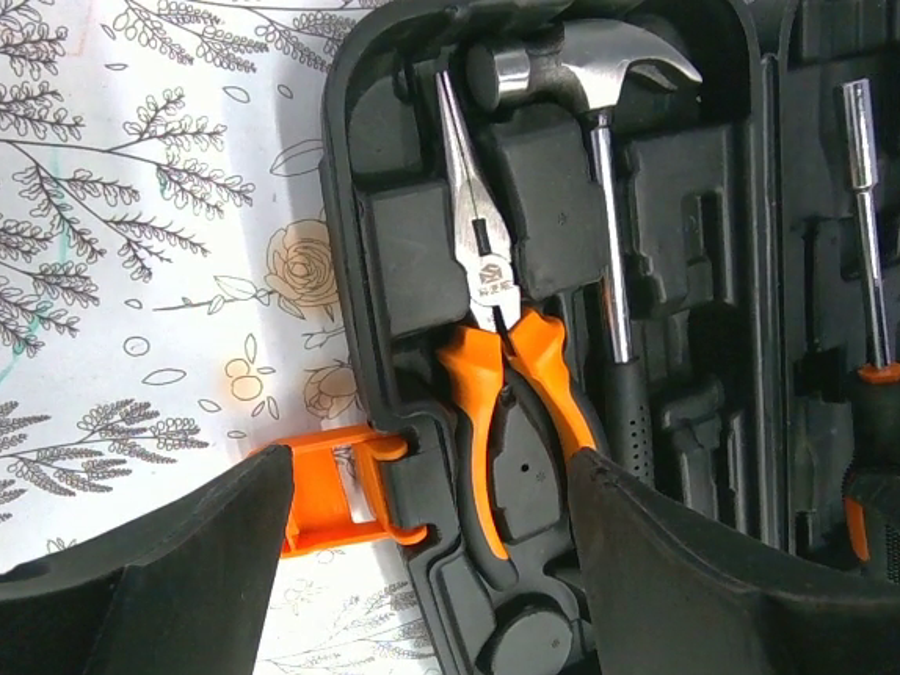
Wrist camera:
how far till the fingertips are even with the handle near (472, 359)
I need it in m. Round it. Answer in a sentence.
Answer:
In the gripper's forward direction, the gap from the tips to the handle near (472, 359) measures 0.04 m.
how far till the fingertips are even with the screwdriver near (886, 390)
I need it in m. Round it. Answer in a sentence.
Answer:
In the gripper's forward direction, the gap from the tips to the screwdriver near (886, 390) measures 0.05 m.
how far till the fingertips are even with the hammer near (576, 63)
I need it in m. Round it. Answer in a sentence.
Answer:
In the gripper's forward direction, the gap from the tips to the hammer near (576, 63) measures 0.10 m.
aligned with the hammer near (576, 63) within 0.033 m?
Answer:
no
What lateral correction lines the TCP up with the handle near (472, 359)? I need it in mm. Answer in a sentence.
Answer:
Centering the tool tip on the handle near (472, 359) calls for a sideways translation of 13 mm right.
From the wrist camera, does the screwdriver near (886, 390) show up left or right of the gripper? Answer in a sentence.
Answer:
Compared with the jaws, the screwdriver near (886, 390) is off to the right.
